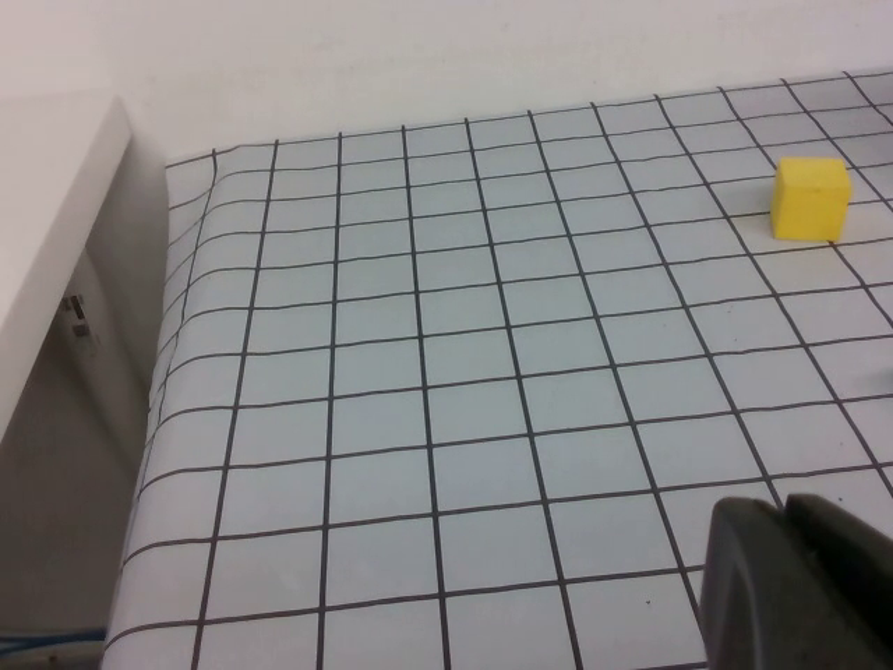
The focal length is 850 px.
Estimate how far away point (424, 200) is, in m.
0.616
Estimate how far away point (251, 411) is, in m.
0.456
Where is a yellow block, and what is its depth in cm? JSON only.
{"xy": [811, 198], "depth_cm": 53.1}
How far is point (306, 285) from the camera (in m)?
0.542
